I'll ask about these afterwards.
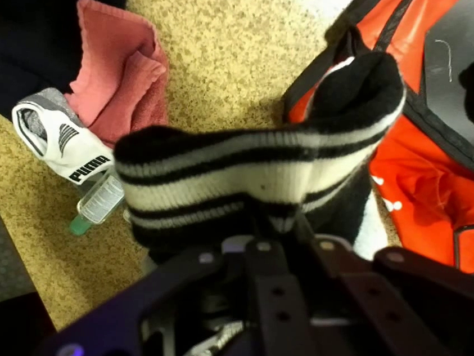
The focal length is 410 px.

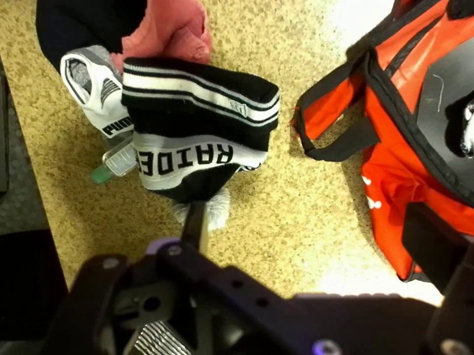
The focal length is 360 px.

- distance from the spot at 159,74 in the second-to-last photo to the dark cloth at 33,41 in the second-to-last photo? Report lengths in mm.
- 133 millimetres
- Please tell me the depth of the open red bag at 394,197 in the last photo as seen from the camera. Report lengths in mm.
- 451 millimetres
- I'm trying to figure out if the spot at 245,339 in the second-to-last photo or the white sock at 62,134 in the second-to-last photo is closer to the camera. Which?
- the spot at 245,339 in the second-to-last photo
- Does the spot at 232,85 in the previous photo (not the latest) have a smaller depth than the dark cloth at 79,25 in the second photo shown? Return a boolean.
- false
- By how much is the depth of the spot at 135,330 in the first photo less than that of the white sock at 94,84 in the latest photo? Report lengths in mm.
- 334 millimetres
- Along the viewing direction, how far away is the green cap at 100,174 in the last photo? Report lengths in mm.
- 534 millimetres
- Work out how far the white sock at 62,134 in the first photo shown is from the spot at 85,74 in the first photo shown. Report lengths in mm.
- 77 millimetres
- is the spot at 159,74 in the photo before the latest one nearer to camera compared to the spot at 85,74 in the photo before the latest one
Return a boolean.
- false
